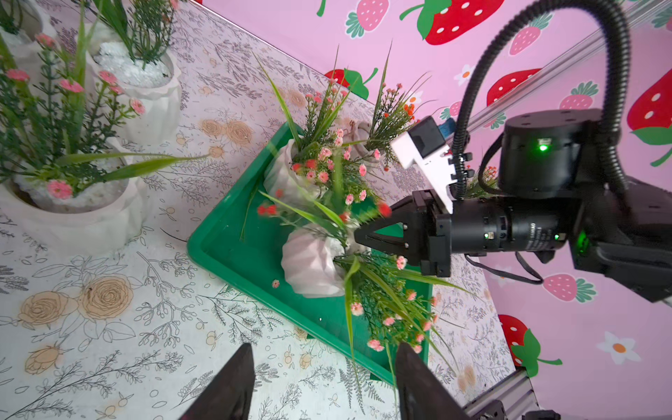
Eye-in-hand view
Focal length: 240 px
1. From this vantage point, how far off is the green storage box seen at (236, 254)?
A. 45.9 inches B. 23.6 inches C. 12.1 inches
C
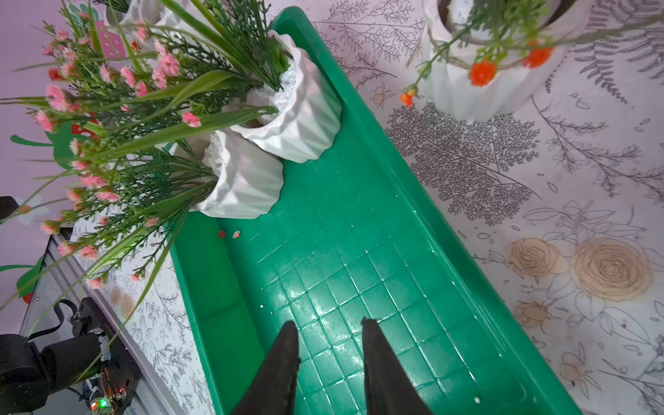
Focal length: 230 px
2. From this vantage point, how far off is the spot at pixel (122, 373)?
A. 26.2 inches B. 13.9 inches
B
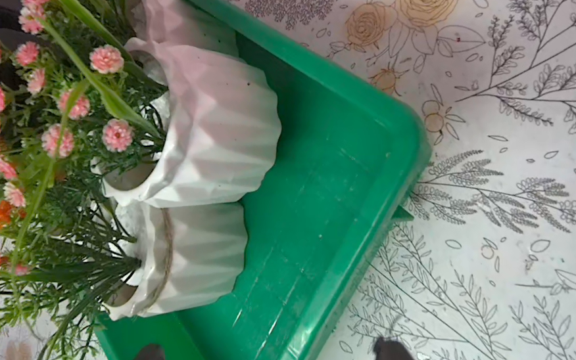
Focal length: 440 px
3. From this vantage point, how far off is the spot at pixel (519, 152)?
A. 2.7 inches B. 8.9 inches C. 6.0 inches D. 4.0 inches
B
